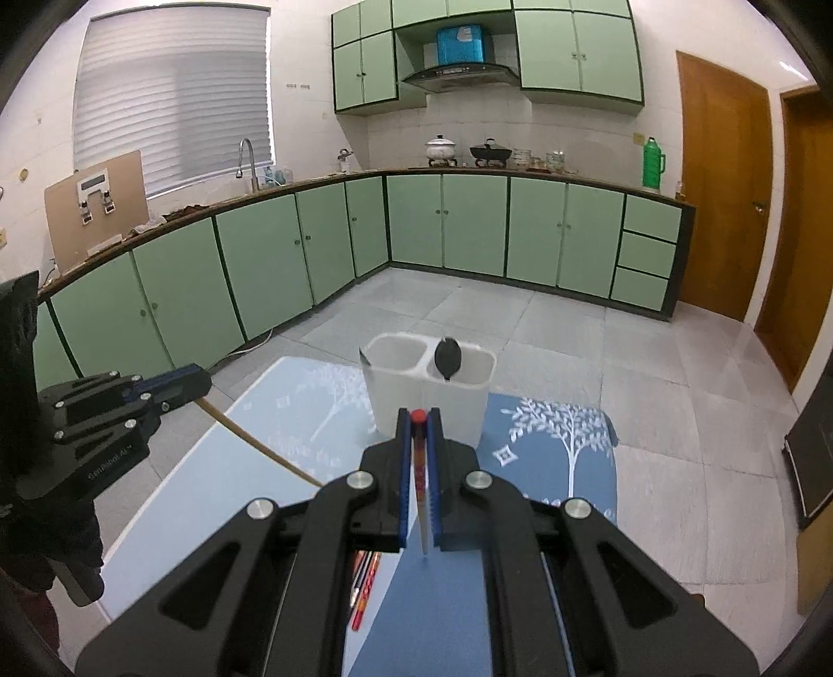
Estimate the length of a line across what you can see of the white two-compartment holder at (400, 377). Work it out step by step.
Actual size ≈ 13.9 cm
Edge pixels: (365, 380), (487, 398)
Size in pixels = sqrt((487 - 365)^2 + (398 - 380)^2) = 123 px
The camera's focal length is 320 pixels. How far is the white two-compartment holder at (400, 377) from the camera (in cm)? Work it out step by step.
Depth = focal length * actual size / size in pixels = 320 * 13.9 / 123 = 36.2 cm
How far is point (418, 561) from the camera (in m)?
0.26
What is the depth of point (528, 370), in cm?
132.2
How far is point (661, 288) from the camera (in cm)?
152.5
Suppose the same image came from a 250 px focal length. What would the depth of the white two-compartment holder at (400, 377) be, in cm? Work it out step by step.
Depth = focal length * actual size / size in pixels = 250 * 13.9 / 123 = 28.3 cm
